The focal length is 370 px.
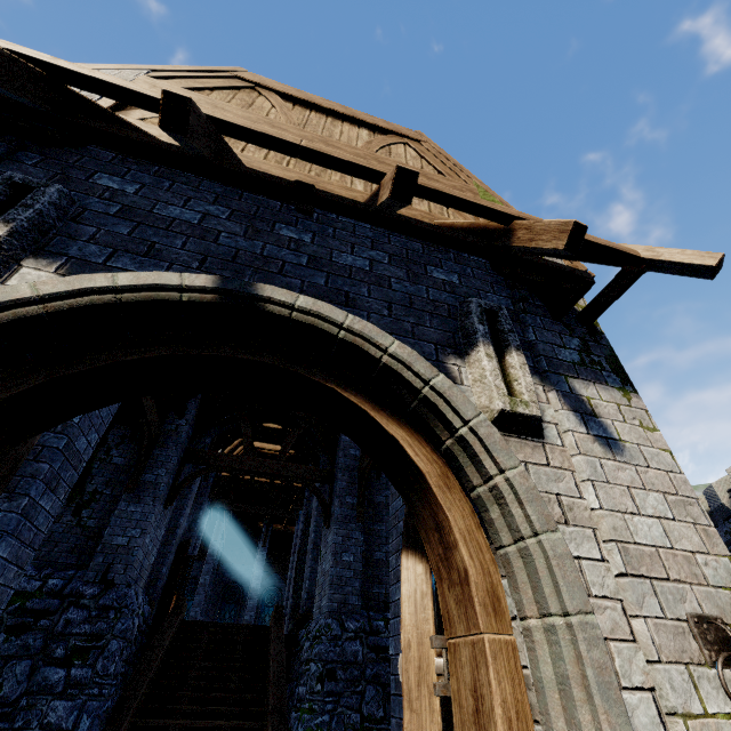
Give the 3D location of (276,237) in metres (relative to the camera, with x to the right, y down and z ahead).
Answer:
(-0.77, -1.12, 3.19)

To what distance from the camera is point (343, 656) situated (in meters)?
7.88

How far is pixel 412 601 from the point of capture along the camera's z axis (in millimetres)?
2254

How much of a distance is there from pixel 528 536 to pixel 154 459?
10.1 meters

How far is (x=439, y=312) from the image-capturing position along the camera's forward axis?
10.4ft

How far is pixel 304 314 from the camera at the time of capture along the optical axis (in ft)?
7.74

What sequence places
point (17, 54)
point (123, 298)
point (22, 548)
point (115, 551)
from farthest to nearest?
point (115, 551) → point (22, 548) → point (17, 54) → point (123, 298)

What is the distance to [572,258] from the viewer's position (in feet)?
11.8

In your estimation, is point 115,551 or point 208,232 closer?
point 208,232

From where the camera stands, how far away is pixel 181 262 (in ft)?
8.71

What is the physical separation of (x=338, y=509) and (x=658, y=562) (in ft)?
28.8

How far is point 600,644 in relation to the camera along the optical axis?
155 centimetres

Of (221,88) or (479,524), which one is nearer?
(479,524)

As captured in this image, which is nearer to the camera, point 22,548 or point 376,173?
point 376,173

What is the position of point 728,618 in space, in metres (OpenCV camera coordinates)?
(2.03, 1.42, 2.05)

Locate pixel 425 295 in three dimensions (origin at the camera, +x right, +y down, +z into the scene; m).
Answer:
(0.54, -0.63, 3.28)

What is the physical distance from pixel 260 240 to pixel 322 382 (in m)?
1.48

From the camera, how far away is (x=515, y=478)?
6.45 ft

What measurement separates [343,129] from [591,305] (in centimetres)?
437

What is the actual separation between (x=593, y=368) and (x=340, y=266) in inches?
94.5

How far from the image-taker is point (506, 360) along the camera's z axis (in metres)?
2.89

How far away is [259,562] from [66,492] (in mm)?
21652

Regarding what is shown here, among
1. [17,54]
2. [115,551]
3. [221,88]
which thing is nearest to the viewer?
[17,54]
